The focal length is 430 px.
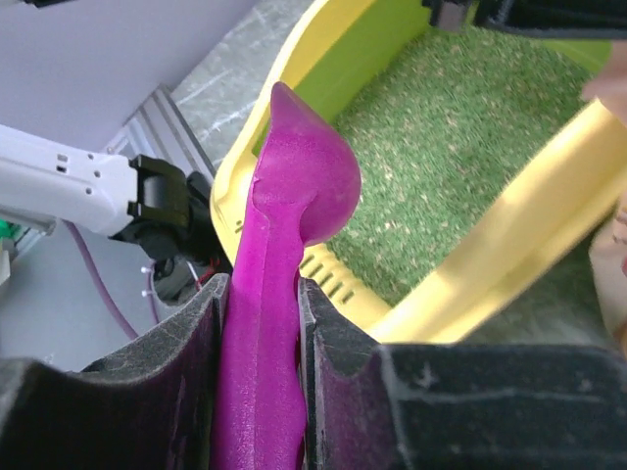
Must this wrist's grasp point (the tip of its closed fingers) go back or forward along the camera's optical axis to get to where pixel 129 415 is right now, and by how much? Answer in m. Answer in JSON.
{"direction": "back", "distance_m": 0.100}

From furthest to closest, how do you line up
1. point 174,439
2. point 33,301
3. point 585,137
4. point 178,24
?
point 33,301
point 178,24
point 585,137
point 174,439

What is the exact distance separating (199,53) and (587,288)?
1.934 ft

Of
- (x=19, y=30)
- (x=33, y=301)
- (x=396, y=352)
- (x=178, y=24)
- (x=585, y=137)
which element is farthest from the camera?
(x=33, y=301)

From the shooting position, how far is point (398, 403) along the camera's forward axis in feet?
0.113

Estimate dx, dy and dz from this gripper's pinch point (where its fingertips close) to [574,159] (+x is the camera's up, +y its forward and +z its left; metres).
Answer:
(0.060, 0.095, -0.160)

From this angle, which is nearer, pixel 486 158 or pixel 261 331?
pixel 261 331

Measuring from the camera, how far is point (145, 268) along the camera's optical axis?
549mm

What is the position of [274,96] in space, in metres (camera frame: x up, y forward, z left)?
(0.064, 0.196, 0.018)

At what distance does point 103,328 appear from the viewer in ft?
1.850

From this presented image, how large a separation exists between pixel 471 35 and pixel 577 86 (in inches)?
4.36

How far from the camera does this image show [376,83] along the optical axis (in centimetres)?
46.5

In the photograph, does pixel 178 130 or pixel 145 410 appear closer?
pixel 145 410

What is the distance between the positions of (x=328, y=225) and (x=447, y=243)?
9.10 inches

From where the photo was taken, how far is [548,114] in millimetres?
380

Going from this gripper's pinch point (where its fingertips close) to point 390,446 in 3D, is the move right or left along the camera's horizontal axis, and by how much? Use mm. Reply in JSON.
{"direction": "right", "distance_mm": 23}

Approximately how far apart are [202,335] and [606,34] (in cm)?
16.1

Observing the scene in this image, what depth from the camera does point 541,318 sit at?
35.1 cm

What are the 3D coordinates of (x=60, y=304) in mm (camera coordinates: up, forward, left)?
(-105, 620, 387)

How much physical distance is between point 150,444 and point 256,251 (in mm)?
89

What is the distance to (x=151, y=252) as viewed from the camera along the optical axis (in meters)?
0.417

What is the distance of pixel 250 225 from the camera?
0.153 meters

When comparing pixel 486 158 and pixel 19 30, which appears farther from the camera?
pixel 19 30

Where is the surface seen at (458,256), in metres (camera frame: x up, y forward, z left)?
(-0.013, 0.270, -0.089)

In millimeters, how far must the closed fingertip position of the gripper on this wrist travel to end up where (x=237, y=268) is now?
15

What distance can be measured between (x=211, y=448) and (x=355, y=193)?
0.390 ft

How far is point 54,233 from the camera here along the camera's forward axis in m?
0.676
